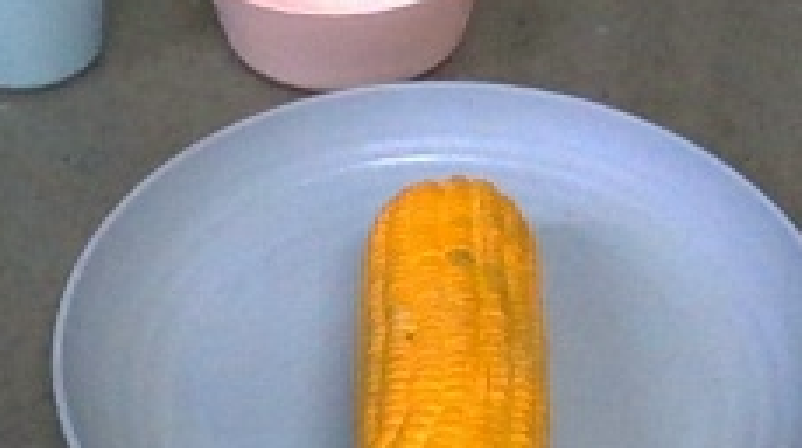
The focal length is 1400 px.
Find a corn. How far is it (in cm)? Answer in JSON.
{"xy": [450, 278], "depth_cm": 37.4}
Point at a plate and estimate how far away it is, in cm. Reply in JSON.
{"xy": [698, 341], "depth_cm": 41.7}
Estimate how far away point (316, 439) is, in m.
0.393
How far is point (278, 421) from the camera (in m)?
0.399
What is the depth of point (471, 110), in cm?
49.1
